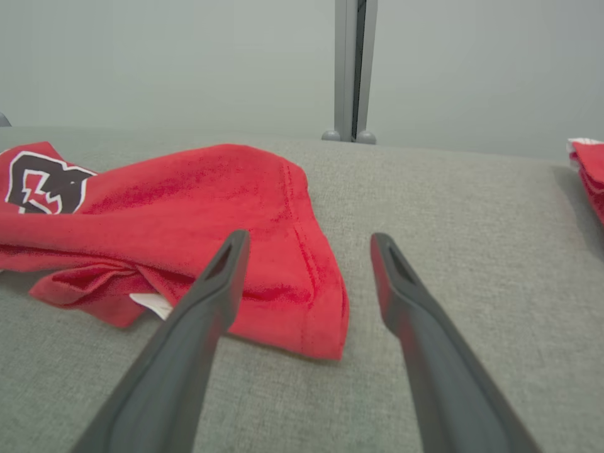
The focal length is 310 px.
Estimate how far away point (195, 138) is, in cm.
35.7
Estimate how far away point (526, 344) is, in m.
0.146
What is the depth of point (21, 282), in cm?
18.3
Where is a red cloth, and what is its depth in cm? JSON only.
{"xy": [153, 212], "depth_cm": 18.0}
